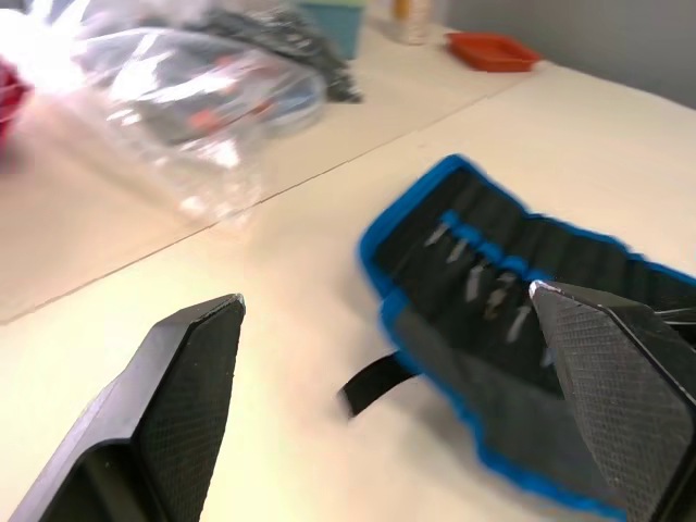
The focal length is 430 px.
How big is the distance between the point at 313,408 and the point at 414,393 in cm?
4.7

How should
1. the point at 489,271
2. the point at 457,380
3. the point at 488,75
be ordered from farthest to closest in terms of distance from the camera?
the point at 488,75
the point at 489,271
the point at 457,380

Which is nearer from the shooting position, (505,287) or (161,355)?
(161,355)

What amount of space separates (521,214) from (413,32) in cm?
45.4

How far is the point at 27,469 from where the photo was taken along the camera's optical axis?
0.503ft

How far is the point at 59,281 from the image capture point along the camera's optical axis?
221 millimetres

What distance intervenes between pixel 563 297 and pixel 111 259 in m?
0.232

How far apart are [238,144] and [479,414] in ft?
0.688

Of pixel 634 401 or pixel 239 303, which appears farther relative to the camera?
pixel 239 303

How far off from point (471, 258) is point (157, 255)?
181mm

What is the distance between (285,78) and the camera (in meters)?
0.312

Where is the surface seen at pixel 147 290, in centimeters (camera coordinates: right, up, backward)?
(-10.6, -1.7, -22.5)

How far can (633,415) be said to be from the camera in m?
0.067

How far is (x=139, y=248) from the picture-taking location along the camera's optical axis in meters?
0.247

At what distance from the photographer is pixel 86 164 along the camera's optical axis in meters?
0.300

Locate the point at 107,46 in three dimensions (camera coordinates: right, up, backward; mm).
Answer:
(-182, 161, -319)

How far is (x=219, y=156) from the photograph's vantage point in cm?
26.7

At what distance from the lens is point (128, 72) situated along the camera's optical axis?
294mm

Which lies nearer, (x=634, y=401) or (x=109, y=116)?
(x=634, y=401)

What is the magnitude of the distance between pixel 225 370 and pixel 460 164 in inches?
10.42

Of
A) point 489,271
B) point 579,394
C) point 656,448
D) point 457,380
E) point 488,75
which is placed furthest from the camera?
point 488,75

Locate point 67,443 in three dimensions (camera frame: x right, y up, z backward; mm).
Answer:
(-37, -24, -56)

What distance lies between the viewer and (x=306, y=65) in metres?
0.337
